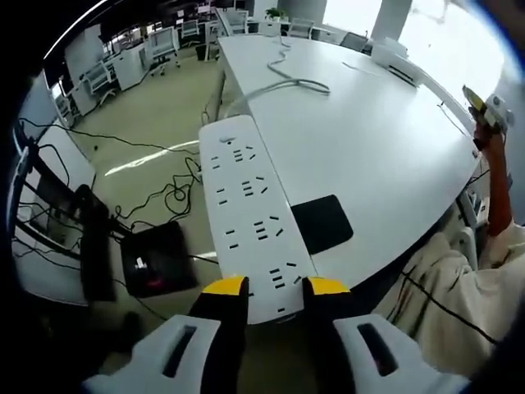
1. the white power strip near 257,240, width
That'd be about 7.2 centimeters.
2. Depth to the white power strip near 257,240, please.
13.9 centimeters, roughly.
